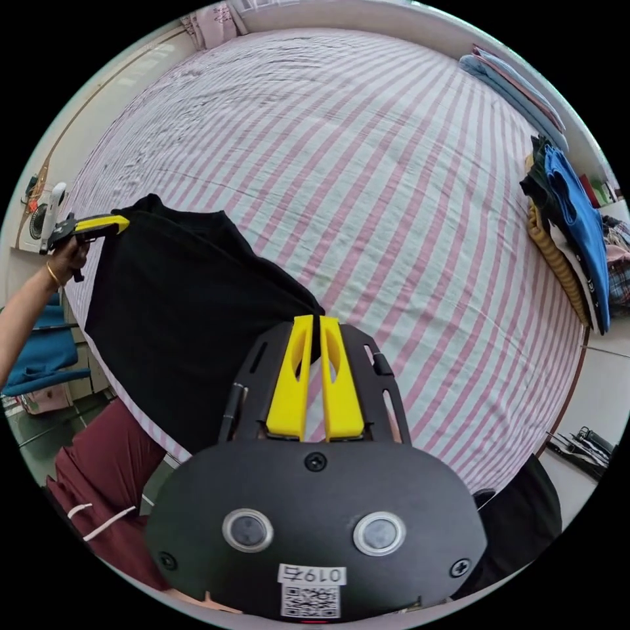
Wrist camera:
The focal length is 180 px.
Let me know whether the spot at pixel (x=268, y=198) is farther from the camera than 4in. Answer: yep
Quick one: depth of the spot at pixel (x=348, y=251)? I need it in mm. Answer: around 212mm
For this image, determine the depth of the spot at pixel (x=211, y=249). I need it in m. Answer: around 0.212m
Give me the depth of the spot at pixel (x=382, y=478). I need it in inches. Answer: around 1.6in
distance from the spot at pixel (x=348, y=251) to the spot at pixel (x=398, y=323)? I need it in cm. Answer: around 10.6cm
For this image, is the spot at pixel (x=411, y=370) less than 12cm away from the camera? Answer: nope
